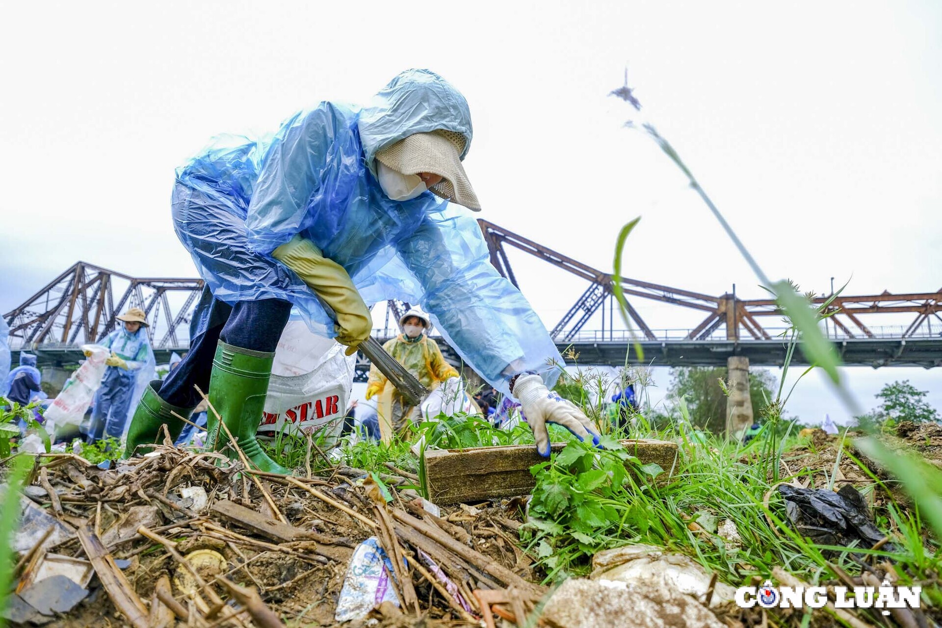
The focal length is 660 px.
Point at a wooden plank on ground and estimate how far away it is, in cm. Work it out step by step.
Position in the image: (511, 469)
Edge pixels: (427, 478), (675, 450)
Size in the image = √((675 − 427)² + (478 − 450)²) = 250 px
Real size ≈ 46.7 cm
Distance from the camera = focal length × real size / size in the image = 660 × 46.7 / 250 = 123.3 cm
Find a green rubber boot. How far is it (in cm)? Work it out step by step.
Position in the image: (240, 402)
Edge pixels: (233, 346), (252, 465)
Size in the image = √((252 − 233)² + (465 − 346)²) = 121 px
Real size ≈ 27.9 cm
Distance from the camera = focal length × real size / size in the image = 660 × 27.9 / 121 = 152.2 cm
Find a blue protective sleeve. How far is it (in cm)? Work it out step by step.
Position in the image: (476, 301)
Edge pixels: (423, 222), (551, 386)
Size in the image = √((551 − 423)² + (386 − 222)²) = 208 px
Real size ≈ 52.0 cm
Distance from the camera = focal length × real size / size in the image = 660 × 52.0 / 208 = 165.0 cm
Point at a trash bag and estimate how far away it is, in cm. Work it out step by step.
Position in the image: (307, 385)
Edge pixels: (301, 431), (314, 333)
Size in the image = √((314 − 301)² + (431 − 333)²) = 99 px
Real size ≈ 29.2 cm
Distance from the camera = focal length × real size / size in the image = 660 × 29.2 / 99 = 194.7 cm
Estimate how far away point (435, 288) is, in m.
1.684
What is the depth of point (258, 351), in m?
1.533
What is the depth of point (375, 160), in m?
1.588
